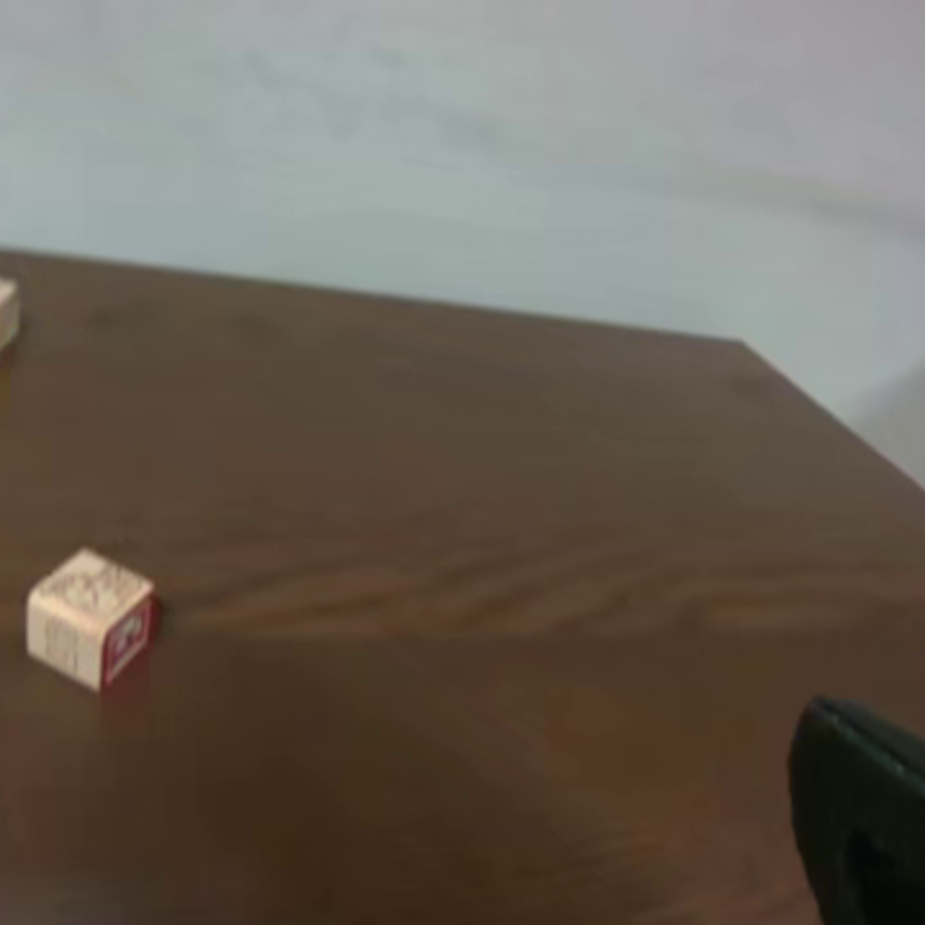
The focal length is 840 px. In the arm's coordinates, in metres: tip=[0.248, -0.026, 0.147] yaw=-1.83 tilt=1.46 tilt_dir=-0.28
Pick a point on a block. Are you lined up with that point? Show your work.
Block: at (91, 605)
Where the gripper would land if lowered vertically: below the picture
Offset right in the picture ~ -0.071 m
Offset up in the picture ~ 0.146 m
Picture right, in the arm's axes = (cos(yaw), sin(yaw)) = (cos(-1.83), sin(-1.83)) = (-0.256, -0.967)
Picture up, in the arm's axes = (-sin(yaw), cos(yaw)) = (0.967, -0.256)
Move = offset right * picture right + offset up * picture up = -0.071 * (-0.256, -0.967) + 0.146 * (0.967, -0.256) = (0.159, 0.031) m
Goal = tip + move = (0.248, -0.026) + (0.159, 0.031) = (0.407, 0.005) m
Length of the move = sqrt(0.159**2 + 0.031**2) = 0.162 m
Lined up (within 0.02 m)? 0.162 >= 0.02, so no
